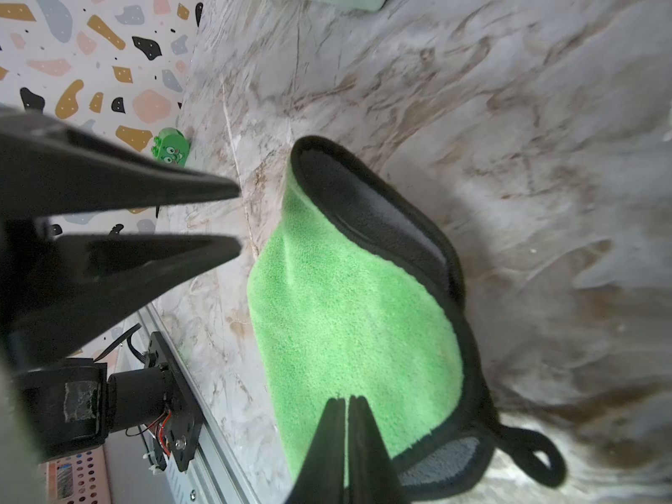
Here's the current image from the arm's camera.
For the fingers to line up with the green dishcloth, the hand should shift 0.3 cm right.
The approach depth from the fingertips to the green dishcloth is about 6.2 cm.
